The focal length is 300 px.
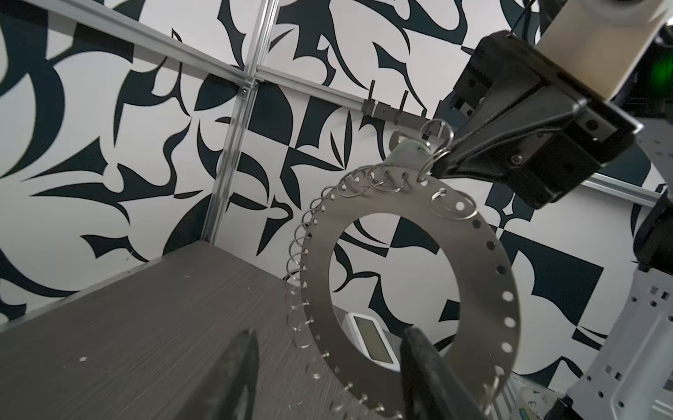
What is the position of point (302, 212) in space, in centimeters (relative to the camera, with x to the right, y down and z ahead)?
(-9.0, 0.0, 79.8)

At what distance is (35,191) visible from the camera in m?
0.406

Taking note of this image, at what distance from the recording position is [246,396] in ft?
0.292

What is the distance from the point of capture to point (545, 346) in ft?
2.388

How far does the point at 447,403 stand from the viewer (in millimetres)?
70

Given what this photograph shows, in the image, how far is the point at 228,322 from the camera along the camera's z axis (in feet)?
1.858

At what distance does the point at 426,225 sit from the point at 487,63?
0.122 m

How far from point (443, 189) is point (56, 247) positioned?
23.07 inches

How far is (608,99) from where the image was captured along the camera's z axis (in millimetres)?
175

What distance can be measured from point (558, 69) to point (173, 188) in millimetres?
699

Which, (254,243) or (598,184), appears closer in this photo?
(598,184)

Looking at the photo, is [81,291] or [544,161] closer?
[544,161]

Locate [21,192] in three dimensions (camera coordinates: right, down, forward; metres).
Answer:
(-0.423, -0.023, 0.390)

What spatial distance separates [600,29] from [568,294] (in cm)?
70.4

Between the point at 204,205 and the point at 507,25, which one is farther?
the point at 204,205

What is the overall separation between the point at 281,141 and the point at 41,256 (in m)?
0.504

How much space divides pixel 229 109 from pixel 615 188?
86.6 centimetres

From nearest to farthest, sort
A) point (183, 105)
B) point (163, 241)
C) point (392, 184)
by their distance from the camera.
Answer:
point (392, 184) → point (183, 105) → point (163, 241)

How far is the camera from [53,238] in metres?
0.455

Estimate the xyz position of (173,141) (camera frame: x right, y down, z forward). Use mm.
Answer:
(-343, -137, 614)

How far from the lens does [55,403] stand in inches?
13.95

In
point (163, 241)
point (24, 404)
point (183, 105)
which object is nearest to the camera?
point (24, 404)

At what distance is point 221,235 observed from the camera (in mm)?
862
